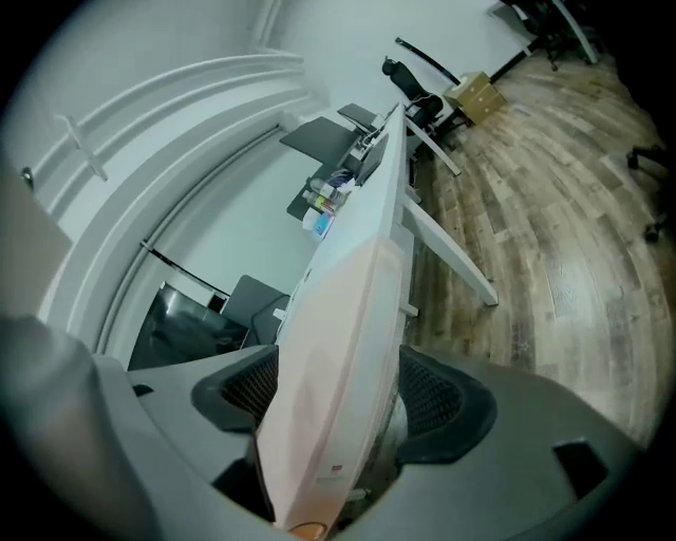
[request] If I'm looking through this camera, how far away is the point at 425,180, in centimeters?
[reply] 151.2 cm.
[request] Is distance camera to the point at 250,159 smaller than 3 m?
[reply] Yes.
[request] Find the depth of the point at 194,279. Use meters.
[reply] 0.762 m.
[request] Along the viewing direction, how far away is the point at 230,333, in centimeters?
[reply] 44.7 cm.
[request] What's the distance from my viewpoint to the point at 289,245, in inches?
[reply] 42.1 in.
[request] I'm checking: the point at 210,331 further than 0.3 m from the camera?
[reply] Yes.
